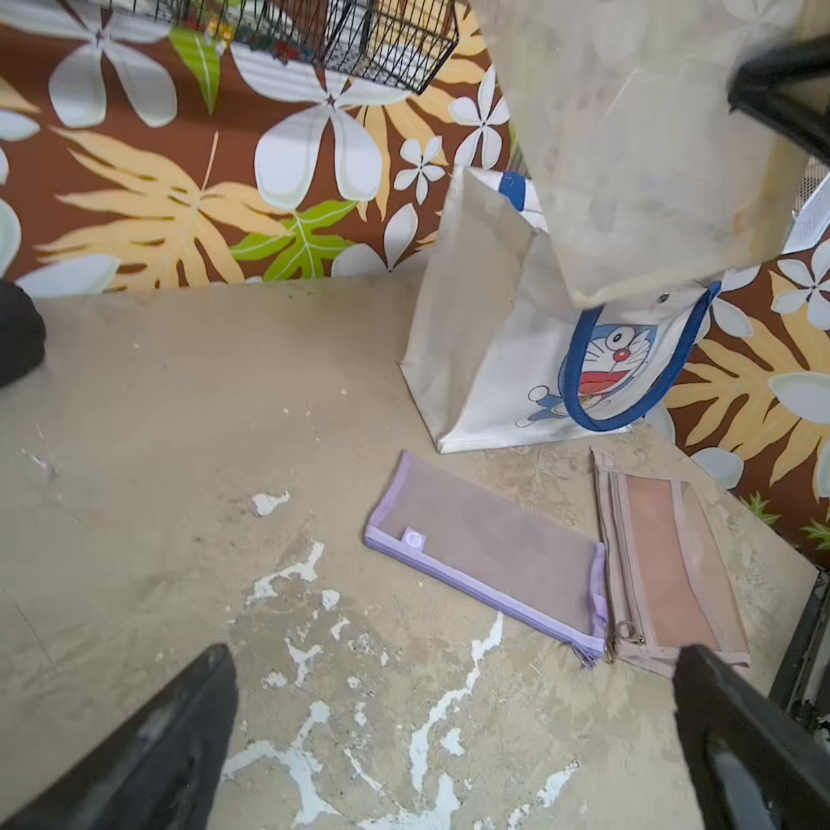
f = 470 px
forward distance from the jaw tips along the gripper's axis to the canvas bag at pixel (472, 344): 15 inches
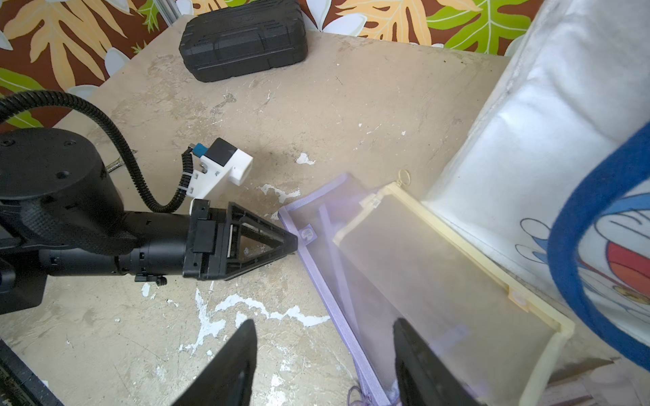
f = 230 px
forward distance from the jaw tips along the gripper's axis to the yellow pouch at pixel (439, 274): 5 inches
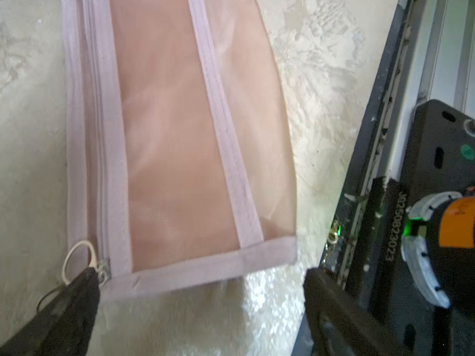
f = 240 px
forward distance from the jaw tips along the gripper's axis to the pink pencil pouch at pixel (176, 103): 3 inches
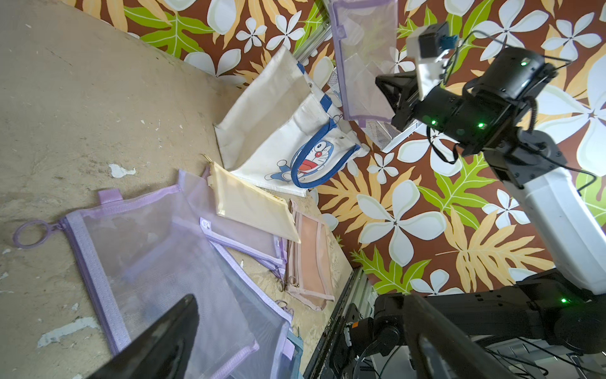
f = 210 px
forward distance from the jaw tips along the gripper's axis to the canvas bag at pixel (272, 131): 14 inches
